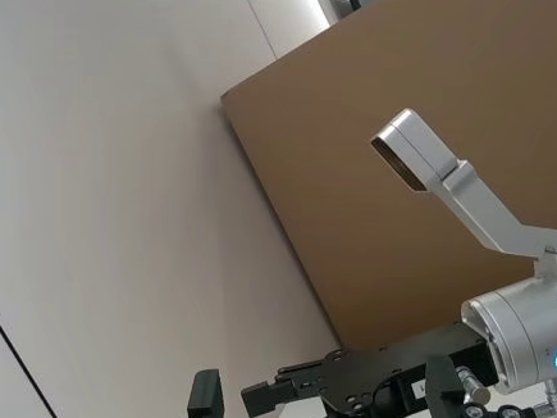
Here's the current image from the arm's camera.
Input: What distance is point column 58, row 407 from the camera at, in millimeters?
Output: 501 millimeters
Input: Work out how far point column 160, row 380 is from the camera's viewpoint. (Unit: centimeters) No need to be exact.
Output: 62 centimeters
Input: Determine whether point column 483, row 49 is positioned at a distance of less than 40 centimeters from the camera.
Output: no
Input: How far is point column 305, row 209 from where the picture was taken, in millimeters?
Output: 897 millimeters
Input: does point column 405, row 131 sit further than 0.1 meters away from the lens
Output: yes
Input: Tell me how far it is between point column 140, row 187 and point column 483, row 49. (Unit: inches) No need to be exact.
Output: 21 inches
